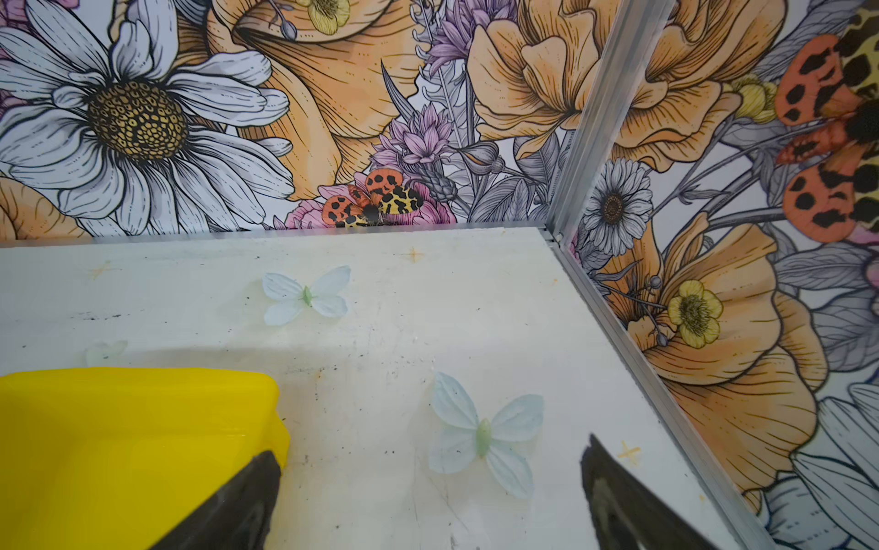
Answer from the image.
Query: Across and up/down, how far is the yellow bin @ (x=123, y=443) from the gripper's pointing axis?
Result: Left by 23.7 centimetres and down by 11.9 centimetres
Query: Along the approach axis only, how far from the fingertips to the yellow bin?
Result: 10.2 centimetres
